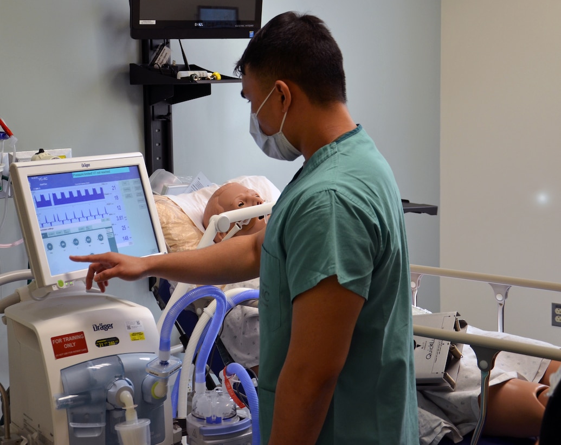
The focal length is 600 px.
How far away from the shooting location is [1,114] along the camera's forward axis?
217 cm

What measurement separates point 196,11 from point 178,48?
370mm

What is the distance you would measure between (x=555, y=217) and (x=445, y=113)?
1.00m

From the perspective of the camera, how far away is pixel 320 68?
1070mm

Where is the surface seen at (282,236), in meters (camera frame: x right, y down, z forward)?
(0.00, 0.03, 1.06)

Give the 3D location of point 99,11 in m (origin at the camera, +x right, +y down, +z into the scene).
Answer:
(-0.73, -0.85, 2.43)

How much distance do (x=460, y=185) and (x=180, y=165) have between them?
2078mm

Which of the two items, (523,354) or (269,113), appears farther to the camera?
(523,354)

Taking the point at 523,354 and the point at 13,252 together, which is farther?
the point at 13,252

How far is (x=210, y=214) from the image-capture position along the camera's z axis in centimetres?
238

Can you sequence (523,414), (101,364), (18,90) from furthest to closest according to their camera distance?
(18,90)
(523,414)
(101,364)

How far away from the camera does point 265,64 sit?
3.65 feet

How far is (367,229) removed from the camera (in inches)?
38.4

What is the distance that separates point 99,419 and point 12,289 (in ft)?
3.74

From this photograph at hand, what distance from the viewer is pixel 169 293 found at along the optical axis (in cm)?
224

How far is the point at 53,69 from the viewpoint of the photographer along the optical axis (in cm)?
232

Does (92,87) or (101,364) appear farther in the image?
(92,87)

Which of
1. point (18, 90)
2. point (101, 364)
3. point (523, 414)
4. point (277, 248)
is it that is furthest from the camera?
point (18, 90)

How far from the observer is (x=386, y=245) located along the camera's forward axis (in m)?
1.02

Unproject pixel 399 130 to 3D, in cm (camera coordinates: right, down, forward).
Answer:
(76, -59, 385)

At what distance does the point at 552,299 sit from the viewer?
145 inches

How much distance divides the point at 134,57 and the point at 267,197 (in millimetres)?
824

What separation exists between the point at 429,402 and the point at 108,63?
5.87 ft
